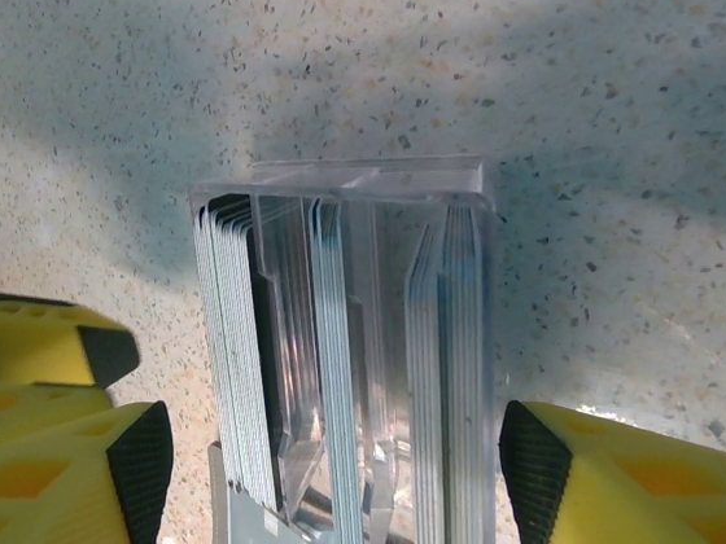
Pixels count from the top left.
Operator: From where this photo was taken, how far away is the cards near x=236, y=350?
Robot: About 14.0 cm.
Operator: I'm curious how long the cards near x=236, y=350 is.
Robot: It's about 8.8 cm long.
